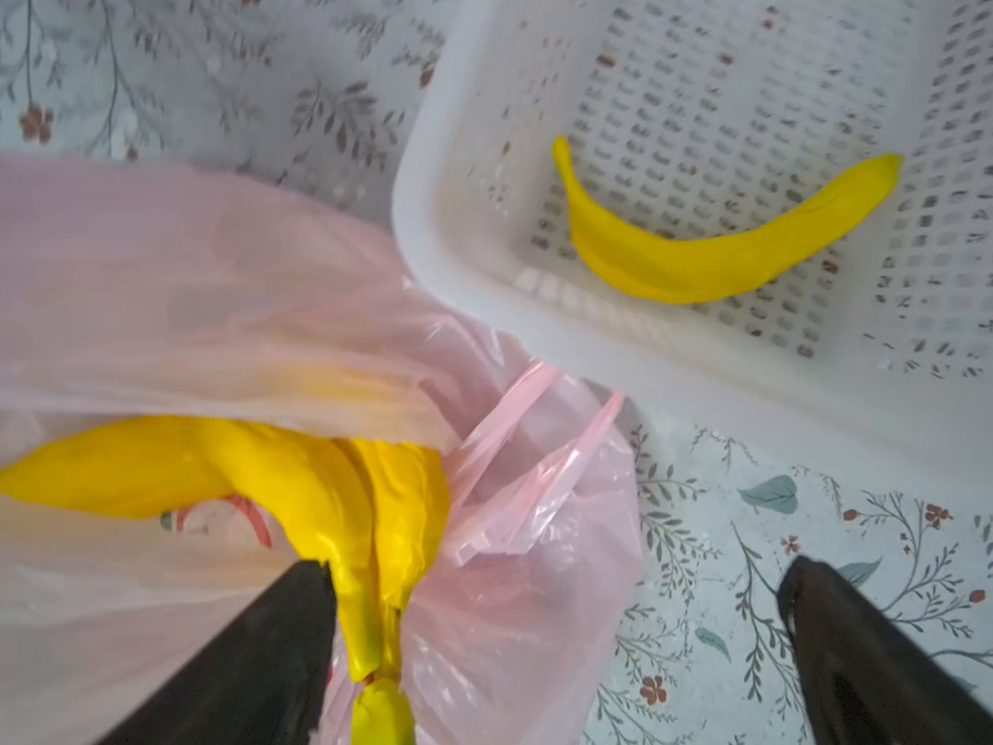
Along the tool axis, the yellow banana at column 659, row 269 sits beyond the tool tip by 194 millimetres.
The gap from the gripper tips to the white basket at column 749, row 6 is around 326 millimetres.
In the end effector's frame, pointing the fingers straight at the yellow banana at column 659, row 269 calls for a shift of 50 millimetres right and 26 millimetres down.
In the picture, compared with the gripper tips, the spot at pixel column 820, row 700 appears lower.
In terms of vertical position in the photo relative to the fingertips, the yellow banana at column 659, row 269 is further up.
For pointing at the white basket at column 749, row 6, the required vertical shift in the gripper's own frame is up.
